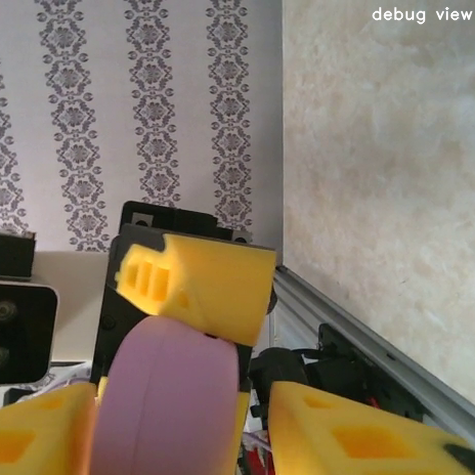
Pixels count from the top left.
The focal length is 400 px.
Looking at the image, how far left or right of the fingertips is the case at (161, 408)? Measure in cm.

Left 0.5 centimetres.

